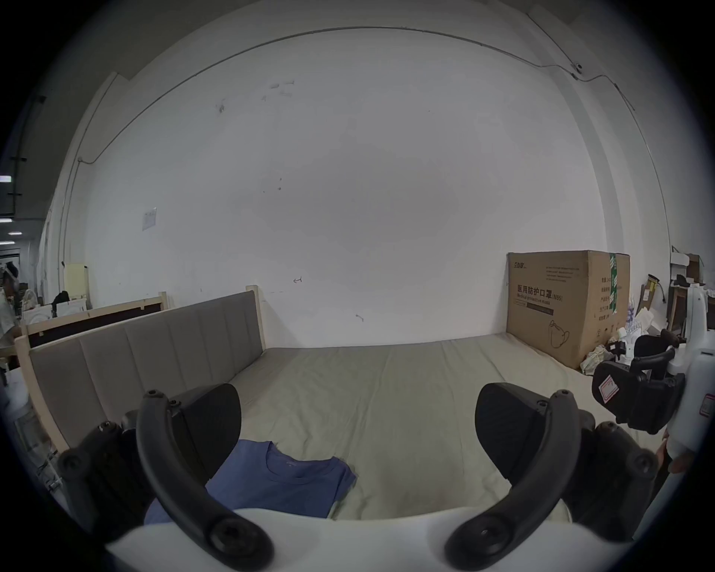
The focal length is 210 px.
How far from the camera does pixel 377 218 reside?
108.1cm

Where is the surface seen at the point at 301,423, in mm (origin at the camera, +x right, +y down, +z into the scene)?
(-165, 399, 524)

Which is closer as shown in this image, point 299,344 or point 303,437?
point 303,437

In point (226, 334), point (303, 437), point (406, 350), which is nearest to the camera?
point (303, 437)

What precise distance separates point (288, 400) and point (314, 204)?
3.139 ft

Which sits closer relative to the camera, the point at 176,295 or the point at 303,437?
the point at 303,437

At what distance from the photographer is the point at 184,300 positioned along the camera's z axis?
1182 mm

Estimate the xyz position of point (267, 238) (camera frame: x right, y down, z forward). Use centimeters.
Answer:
(-51.1, -27.7, 111.8)

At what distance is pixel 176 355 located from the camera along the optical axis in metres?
0.496

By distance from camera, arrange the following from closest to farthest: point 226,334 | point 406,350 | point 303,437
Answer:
point 303,437, point 226,334, point 406,350

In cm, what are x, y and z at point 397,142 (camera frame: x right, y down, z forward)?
(23.1, -83.7, 102.4)

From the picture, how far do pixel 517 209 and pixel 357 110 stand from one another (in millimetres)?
1170

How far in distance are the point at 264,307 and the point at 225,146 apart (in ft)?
3.774

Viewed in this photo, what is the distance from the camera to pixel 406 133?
1.015 metres

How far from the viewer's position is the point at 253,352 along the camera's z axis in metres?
1.009

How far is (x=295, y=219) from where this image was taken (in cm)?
110.1

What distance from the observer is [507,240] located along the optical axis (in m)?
1.055

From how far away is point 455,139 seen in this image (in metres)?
0.997

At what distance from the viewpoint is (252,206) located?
1103 millimetres

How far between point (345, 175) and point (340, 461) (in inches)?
48.26

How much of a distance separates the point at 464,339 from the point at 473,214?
719 millimetres

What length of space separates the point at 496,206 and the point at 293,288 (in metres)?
1.287
